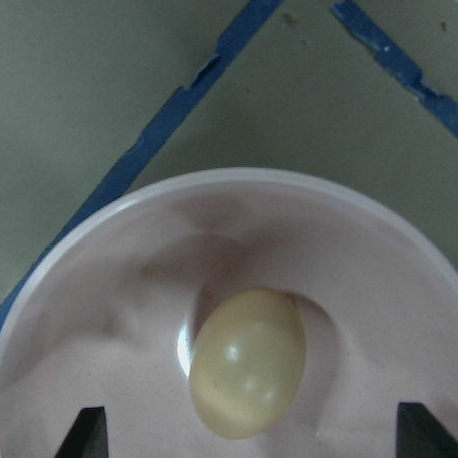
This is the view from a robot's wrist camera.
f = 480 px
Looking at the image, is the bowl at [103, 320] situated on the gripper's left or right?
left
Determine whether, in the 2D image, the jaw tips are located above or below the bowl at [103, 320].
Below
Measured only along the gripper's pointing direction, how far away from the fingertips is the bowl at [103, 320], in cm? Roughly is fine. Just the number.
2
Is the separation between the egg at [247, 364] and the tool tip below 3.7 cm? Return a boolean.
True
